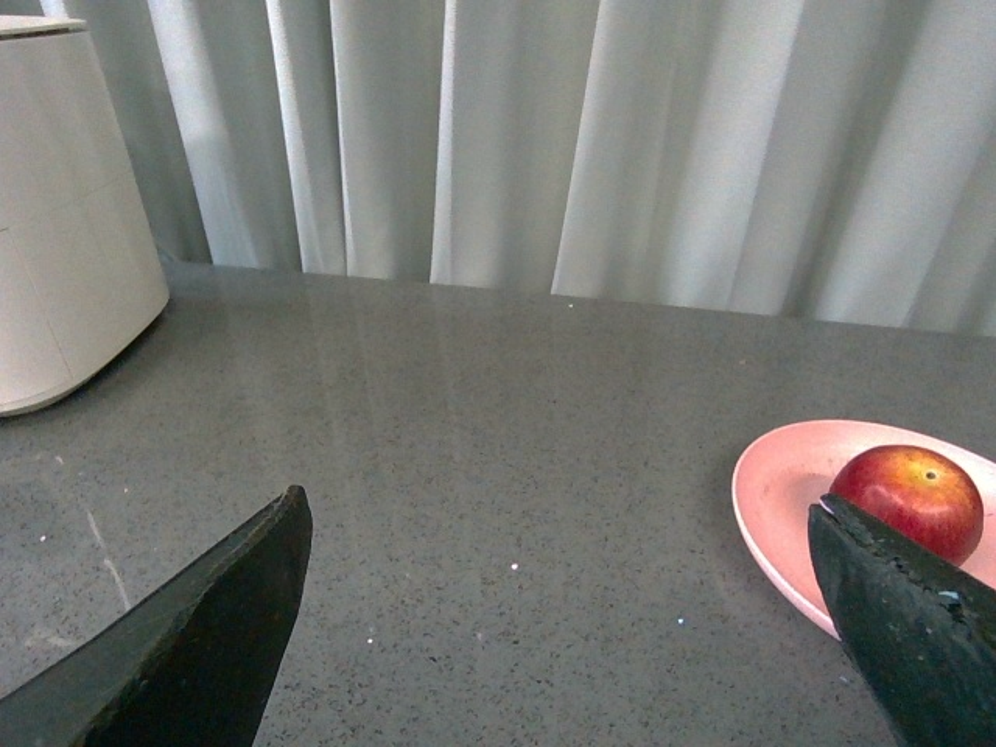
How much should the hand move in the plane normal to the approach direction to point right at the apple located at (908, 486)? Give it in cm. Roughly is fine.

Right by 23 cm and down by 16 cm.

